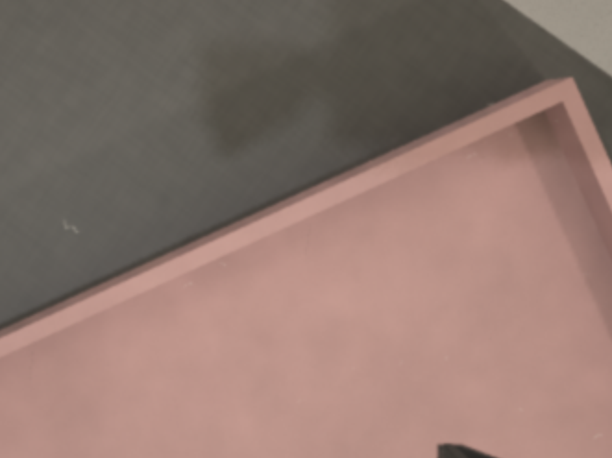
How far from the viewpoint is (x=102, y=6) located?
283mm

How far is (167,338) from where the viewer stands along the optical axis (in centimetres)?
30.2

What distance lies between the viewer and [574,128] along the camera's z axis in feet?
0.917

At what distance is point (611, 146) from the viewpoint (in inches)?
12.01

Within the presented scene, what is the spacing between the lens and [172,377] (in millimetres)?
304

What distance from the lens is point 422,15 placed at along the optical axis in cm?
29.2

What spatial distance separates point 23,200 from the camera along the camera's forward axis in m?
0.293

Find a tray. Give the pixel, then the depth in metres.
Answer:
(324,392), 0.309 metres
